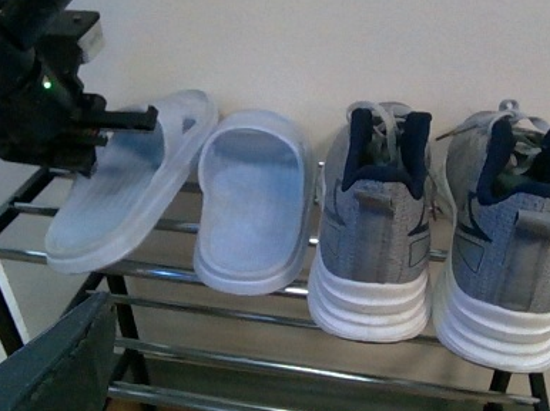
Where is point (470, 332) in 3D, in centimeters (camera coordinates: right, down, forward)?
(11.6, 7.5, 33.2)

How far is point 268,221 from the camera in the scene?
48.2cm

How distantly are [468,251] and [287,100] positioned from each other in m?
0.28

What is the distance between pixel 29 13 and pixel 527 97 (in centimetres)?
41.5

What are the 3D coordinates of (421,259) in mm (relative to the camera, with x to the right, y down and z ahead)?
(96, 36, 370)

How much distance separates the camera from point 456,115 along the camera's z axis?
0.53m

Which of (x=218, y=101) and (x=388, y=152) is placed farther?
(x=218, y=101)

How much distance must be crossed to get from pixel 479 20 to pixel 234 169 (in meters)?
0.25

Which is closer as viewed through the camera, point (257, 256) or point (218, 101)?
point (257, 256)

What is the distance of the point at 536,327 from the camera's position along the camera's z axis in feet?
1.03

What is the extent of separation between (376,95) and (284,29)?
108 mm

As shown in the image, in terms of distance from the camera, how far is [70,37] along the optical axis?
1.352 ft

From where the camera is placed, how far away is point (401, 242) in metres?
0.35

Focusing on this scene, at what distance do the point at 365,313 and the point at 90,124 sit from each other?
9.25 inches

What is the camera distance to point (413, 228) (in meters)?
0.36

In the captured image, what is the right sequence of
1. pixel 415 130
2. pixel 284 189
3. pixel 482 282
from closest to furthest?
pixel 482 282, pixel 415 130, pixel 284 189

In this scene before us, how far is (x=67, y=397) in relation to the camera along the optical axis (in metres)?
0.09

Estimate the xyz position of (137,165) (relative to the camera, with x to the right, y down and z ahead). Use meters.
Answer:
(-0.112, -0.033, 0.471)

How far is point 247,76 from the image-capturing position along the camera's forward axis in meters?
0.56

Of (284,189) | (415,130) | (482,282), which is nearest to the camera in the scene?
(482,282)

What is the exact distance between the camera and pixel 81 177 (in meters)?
0.47

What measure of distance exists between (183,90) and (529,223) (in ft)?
1.25

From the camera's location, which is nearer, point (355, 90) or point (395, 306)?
point (395, 306)
